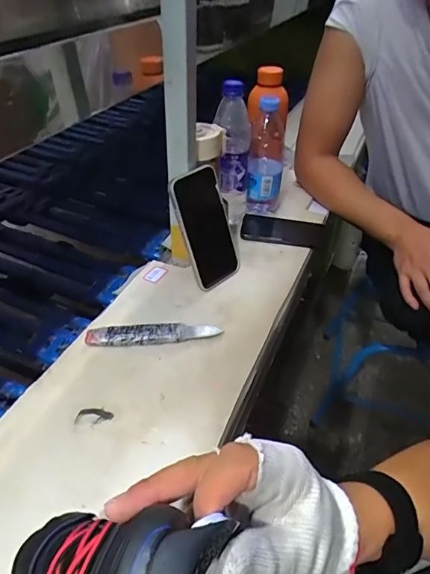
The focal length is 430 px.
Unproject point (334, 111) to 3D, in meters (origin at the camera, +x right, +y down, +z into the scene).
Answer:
(0.241, -0.354, 0.859)

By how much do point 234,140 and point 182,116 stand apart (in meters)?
0.171

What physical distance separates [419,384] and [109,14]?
4.876 feet

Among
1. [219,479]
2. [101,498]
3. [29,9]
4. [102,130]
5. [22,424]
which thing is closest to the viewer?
[219,479]

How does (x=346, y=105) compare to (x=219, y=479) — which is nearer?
(x=219, y=479)

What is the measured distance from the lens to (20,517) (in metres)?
0.377

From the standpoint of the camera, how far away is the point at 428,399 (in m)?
1.314

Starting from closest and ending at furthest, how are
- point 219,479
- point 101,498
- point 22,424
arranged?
point 219,479 < point 101,498 < point 22,424

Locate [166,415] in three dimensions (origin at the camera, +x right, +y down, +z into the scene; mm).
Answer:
(-51, 136, 453)

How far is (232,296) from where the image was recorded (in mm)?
594

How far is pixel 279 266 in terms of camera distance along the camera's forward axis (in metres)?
0.649

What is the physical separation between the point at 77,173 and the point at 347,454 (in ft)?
3.551

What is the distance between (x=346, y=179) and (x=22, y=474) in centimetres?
66.7

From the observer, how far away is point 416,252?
664 mm

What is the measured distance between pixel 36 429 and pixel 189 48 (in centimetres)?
44.1

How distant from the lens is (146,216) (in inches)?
34.95

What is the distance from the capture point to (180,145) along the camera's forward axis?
54.8cm

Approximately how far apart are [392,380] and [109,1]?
1446 millimetres

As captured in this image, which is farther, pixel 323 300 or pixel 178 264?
pixel 323 300

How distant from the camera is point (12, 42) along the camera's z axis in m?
1.619

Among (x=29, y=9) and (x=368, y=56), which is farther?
(x=29, y=9)

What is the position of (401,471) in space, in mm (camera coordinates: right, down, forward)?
(147, 145, 335)

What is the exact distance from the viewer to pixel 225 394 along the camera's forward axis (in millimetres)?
469
